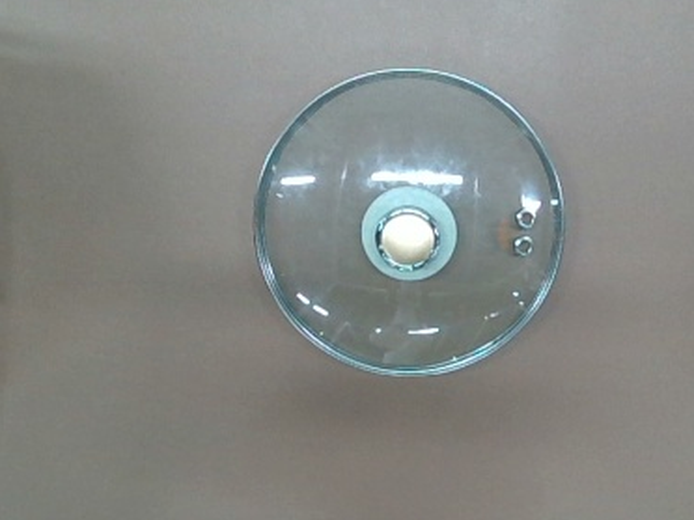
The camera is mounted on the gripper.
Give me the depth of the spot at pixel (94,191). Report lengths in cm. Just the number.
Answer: 58.8
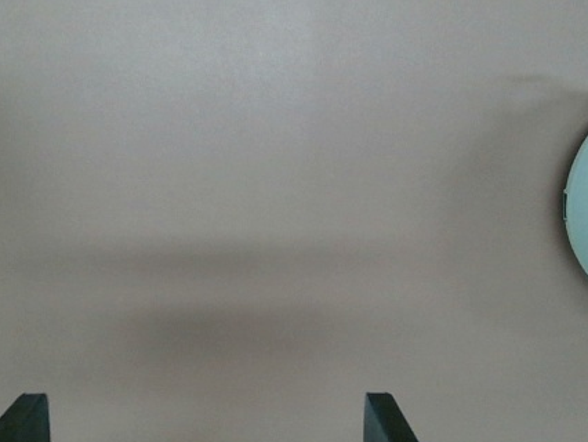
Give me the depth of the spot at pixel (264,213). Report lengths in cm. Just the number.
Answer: 56.2
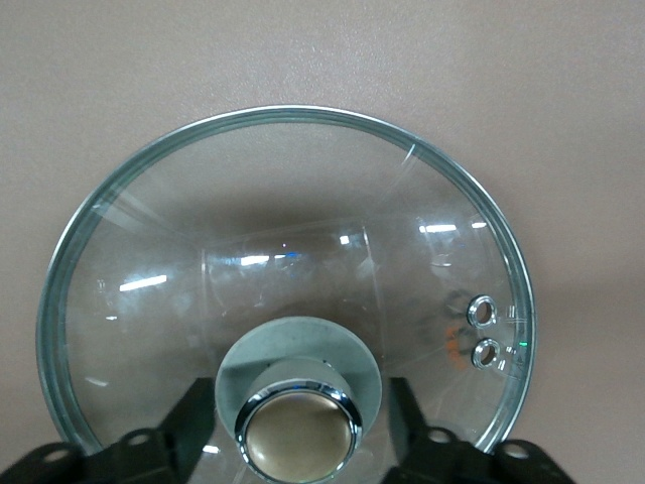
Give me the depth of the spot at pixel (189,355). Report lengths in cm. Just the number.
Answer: 19.1
